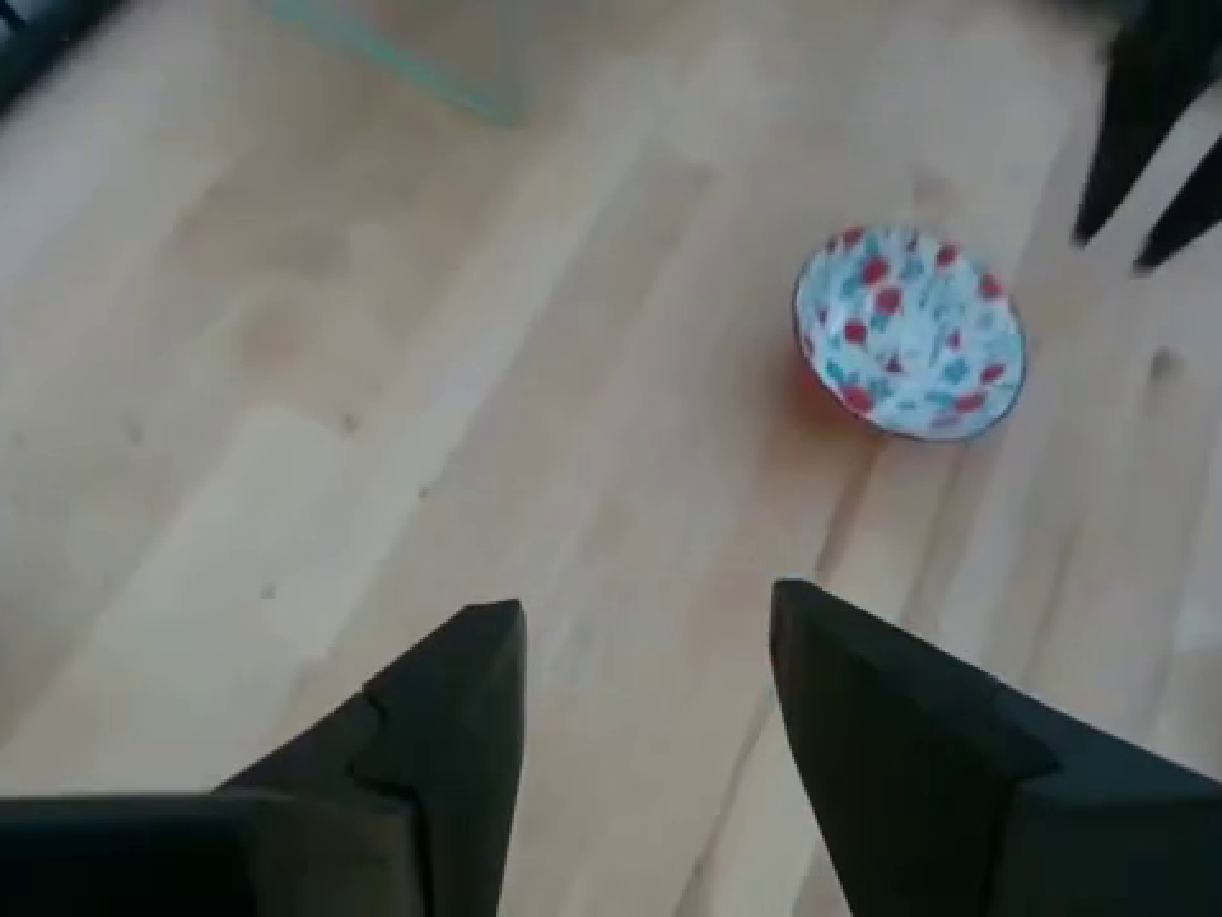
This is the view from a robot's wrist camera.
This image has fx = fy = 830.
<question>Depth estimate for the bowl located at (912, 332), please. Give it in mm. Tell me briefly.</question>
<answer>Relative to the camera, the bowl located at (912, 332) sits at a depth of 436 millimetres.</answer>
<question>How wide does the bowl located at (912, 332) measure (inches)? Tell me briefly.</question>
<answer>The width across the bowl located at (912, 332) works out to 4.4 inches.</answer>
